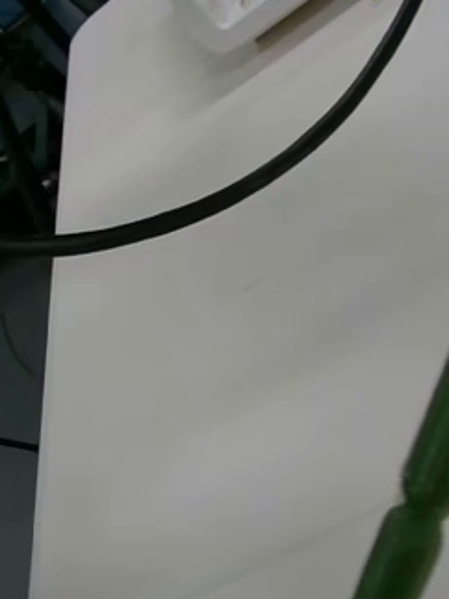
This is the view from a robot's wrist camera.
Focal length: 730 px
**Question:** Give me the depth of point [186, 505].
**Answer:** 374 mm

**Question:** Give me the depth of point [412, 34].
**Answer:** 515 mm

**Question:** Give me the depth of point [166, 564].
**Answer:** 359 mm

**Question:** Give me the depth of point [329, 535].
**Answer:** 315 mm

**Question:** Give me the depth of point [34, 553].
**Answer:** 422 mm

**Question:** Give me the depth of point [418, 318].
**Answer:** 360 mm

